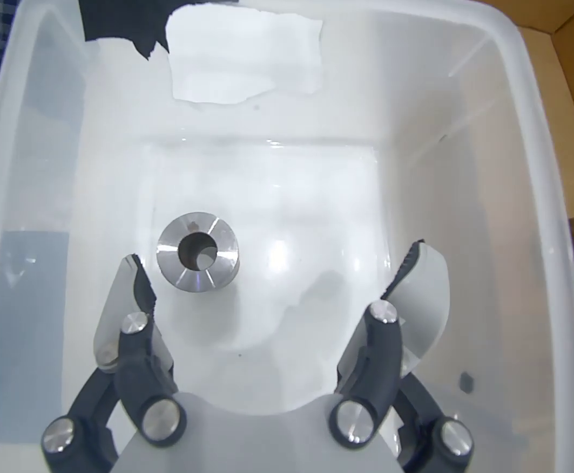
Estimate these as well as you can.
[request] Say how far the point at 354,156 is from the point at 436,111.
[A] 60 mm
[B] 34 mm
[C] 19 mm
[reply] [A]
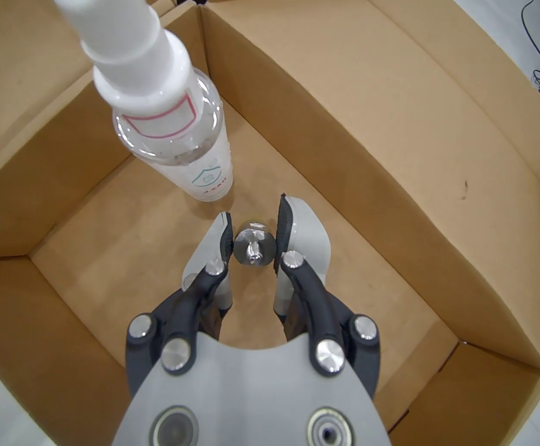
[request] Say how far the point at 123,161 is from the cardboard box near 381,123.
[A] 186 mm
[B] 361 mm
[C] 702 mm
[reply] [A]
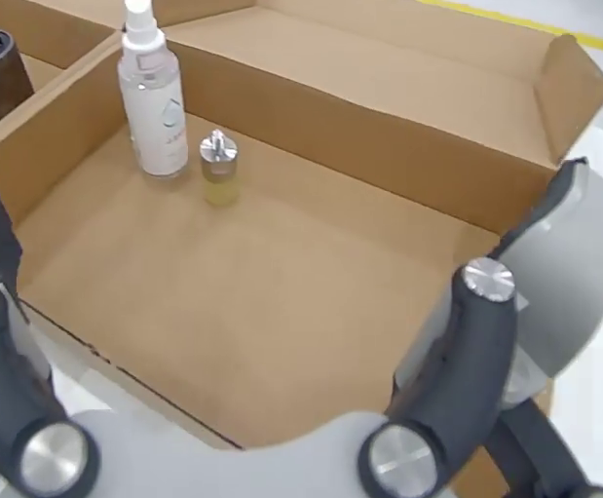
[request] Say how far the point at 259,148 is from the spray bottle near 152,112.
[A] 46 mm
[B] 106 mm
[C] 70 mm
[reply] [B]
